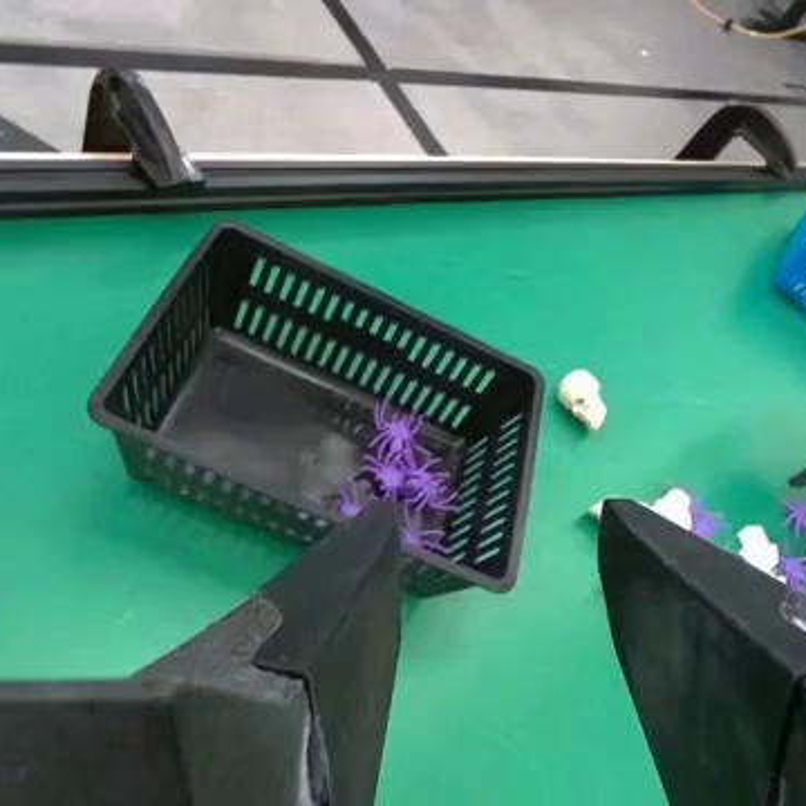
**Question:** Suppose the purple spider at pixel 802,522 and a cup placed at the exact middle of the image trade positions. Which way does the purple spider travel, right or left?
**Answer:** left

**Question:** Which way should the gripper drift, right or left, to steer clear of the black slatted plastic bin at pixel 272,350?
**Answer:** right

